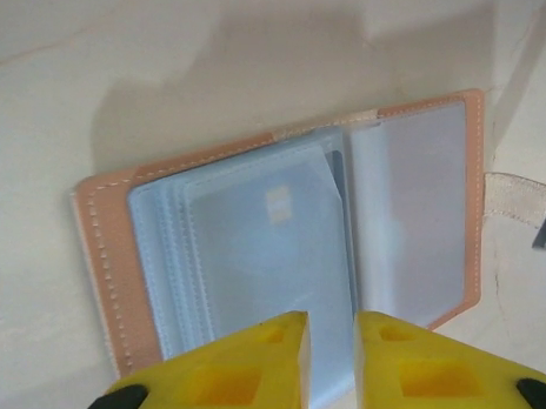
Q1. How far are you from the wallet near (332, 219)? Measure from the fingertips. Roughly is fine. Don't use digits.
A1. Six centimetres

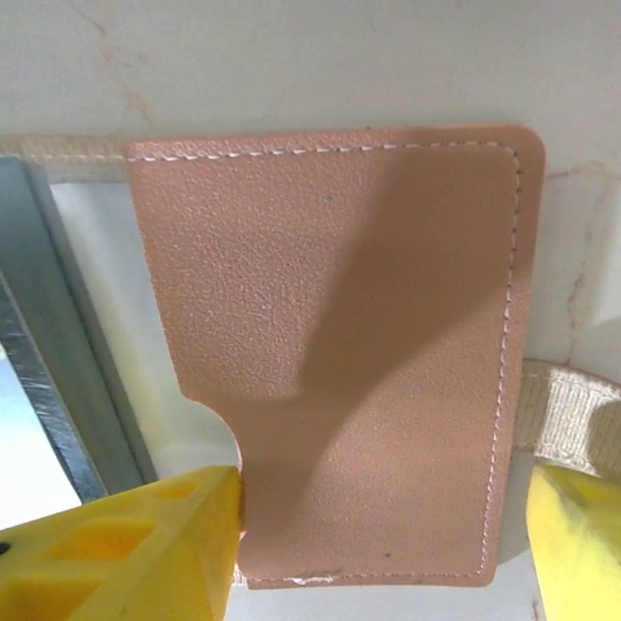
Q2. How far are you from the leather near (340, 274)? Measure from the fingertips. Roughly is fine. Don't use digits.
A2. Four centimetres

